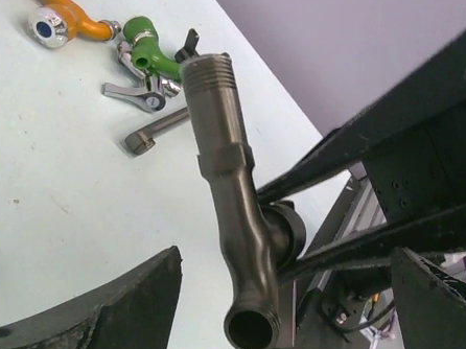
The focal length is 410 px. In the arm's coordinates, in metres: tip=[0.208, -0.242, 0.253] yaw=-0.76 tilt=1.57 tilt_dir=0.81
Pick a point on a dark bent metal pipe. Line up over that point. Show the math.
Dark bent metal pipe: pixel (207, 74)
Going straight down, the gripper lands at: (272, 263)
Error right in the picture ≈ -0.050 m
Error up in the picture ≈ 0.051 m
Picture right, in the arm's axes = (cos(yaw), sin(yaw)) = (cos(-0.76), sin(-0.76)) = (0.725, -0.689)
Picture up, in the arm's axes = (-sin(yaw), cos(yaw)) = (0.689, 0.725)
Move = error right · picture right + error up · picture up = -0.050 · (0.725, -0.689) + 0.051 · (0.689, 0.725) = (-0.001, 0.071) m
Goal = tip + move = (0.208, -0.242) + (-0.001, 0.071) = (0.207, -0.171) m
Length of the move = √((-0.001)² + 0.071²) = 0.071 m
Lined up to begin with (within 0.02 m)? 0.071 ≥ 0.02, so no
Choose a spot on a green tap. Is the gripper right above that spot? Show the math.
Green tap: pixel (140, 32)
Going straight down, the gripper lands at: (272, 263)
Error right in the picture ≈ -0.048 m
Error up in the picture ≈ 0.392 m
Picture right, in the arm's axes = (cos(yaw), sin(yaw)) = (cos(-0.76), sin(-0.76)) = (0.725, -0.689)
Picture up, in the arm's axes = (-sin(yaw), cos(yaw)) = (0.689, 0.725)
Move = error right · picture right + error up · picture up = -0.048 · (0.725, -0.689) + 0.392 · (0.689, 0.725) = (0.235, 0.317) m
Goal = tip + move = (0.208, -0.242) + (0.235, 0.317) = (0.443, 0.075) m
Length of the move = √(0.235² + 0.317²) = 0.395 m
Lined up (within 0.02 m)? 0.395 ≥ 0.02, so no
